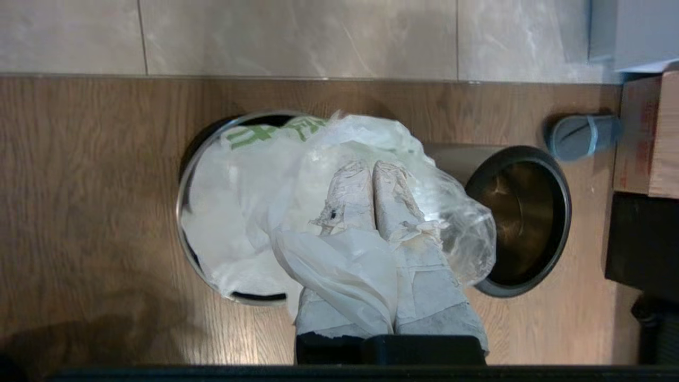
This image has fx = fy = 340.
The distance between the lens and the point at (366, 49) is 70.3 cm.
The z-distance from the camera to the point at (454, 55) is 78.1 cm.
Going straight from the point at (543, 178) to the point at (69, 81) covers 72.6 cm.
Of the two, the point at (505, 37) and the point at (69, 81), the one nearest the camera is the point at (69, 81).
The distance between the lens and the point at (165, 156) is 58.5 cm.
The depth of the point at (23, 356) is 54.1 cm.
